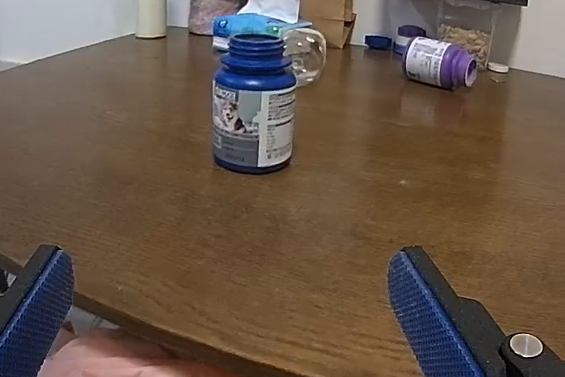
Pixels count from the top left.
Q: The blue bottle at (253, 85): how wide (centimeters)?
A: About 6.0 centimeters
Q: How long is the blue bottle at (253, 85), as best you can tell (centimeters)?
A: About 10.2 centimeters
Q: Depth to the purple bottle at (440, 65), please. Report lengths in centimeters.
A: About 58.7 centimeters
